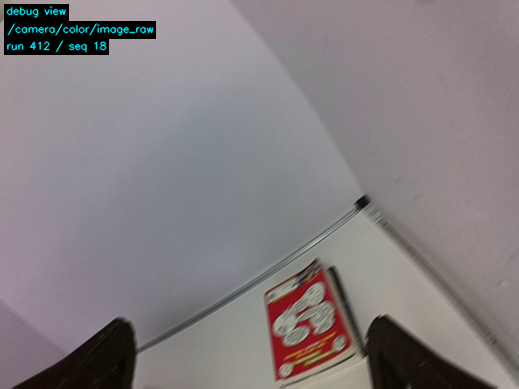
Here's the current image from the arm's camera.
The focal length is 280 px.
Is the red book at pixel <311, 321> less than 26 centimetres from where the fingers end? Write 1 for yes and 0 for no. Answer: 0
